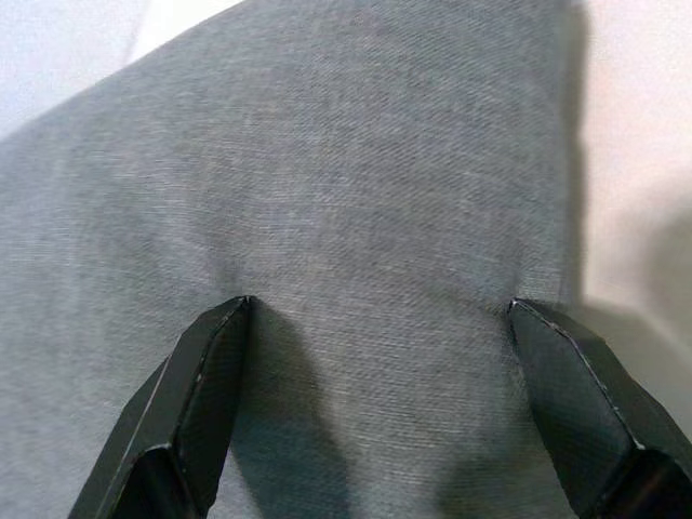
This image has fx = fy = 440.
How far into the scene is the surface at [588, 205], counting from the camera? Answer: 126 millimetres
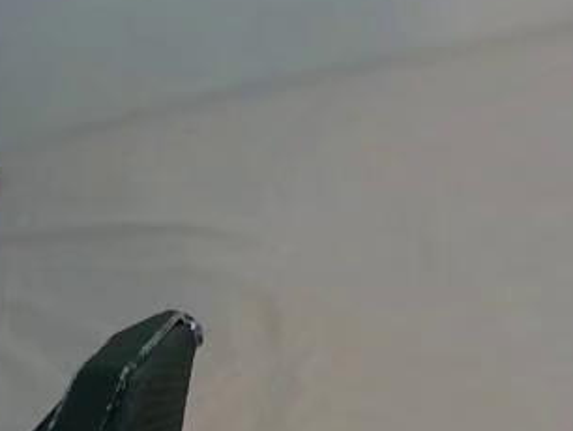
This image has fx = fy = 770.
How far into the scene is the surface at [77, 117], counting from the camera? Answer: 942 millimetres
